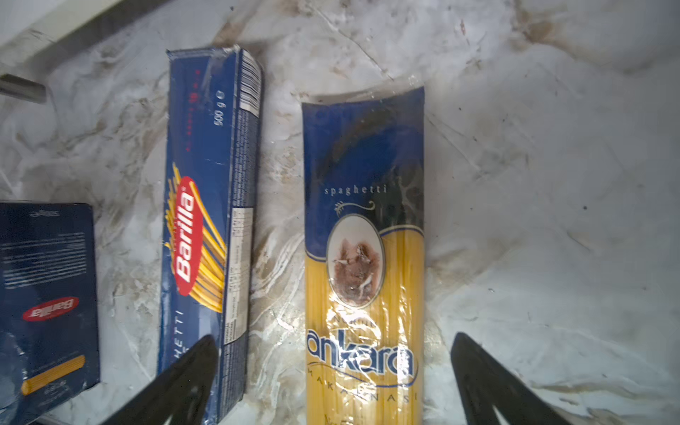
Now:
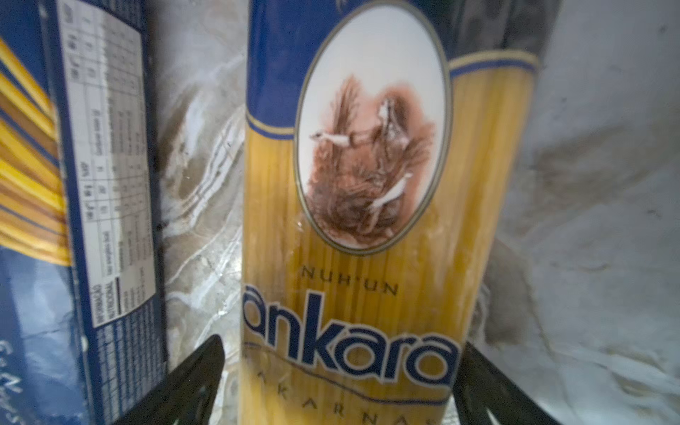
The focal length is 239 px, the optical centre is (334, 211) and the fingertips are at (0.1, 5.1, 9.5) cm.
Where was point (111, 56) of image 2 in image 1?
[244, 223]
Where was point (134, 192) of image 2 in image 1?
[244, 277]
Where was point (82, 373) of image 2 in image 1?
[217, 368]
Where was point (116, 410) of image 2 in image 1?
[225, 395]
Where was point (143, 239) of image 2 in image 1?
[245, 300]
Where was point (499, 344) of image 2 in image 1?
[431, 365]
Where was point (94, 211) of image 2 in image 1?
[231, 288]
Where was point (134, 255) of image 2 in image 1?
[241, 308]
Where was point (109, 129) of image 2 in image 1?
[241, 252]
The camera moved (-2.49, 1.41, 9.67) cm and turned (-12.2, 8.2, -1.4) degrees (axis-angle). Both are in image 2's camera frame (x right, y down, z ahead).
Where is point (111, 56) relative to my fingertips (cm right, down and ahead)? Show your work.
In image 1: (244, 223)
Lens distortion: small, but non-square pixels can throw off triangulation
Depth by eye ≈ 7.6 cm
Right of the camera ≈ -7.2 cm
Down from the camera ≈ -4.6 cm
From the fingertips = (right, down, depth) - fingertips = (-7.2, -4.6, 7.6) - (0.1, 5.1, 9.5) = (-7.3, -9.7, -1.9) cm
If I closed now, would that point be between the fingertips? no
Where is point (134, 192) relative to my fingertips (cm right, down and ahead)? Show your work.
In image 1: (244, 277)
Lens distortion: small
Corrected for the turn = (244, 277) rotated by (12.2, -8.2, 1.4) degrees = (205, 224)
Parallax in x = 205 - 134 = 71 px
Pixels from centre = 205 - 334 = -129 px
Depth = (focal length · move right - pixels from centre · move ahead) / parallax = (239 · (-2.49) - (-129) · 9.67) / 71 = (-595.11 - (-1247.43)) / 71 = 652.32 / 71 = 9.2 cm
Right of the camera = (x - centre x) · depth / focal length = (134 - 334) · 9.2 / 239 = -7.7 cm
Down from the camera = (y - centre y) · depth / focal length = (192 - 211) · 9.2 / 239 = -0.7 cm
From the fingertips = (right, down, depth) - fingertips = (-7.7, -0.7, 9.2) - (0.1, 5.1, 9.5) = (-7.8, -5.8, -0.3) cm
If I closed now, would that point be between the fingertips? no
